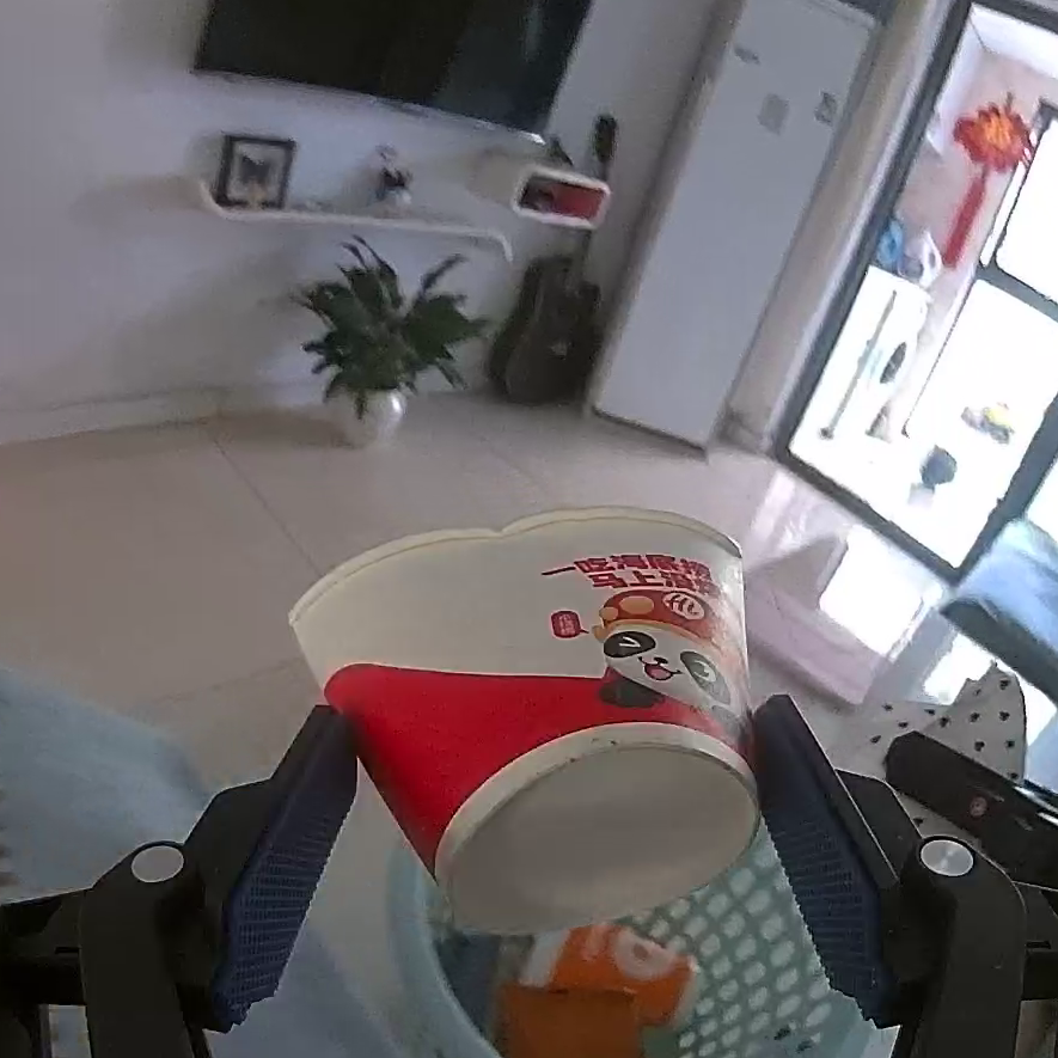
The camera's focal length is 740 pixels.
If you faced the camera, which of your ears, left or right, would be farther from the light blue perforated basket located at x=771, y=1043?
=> right
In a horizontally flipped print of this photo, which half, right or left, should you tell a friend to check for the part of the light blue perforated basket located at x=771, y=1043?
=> left
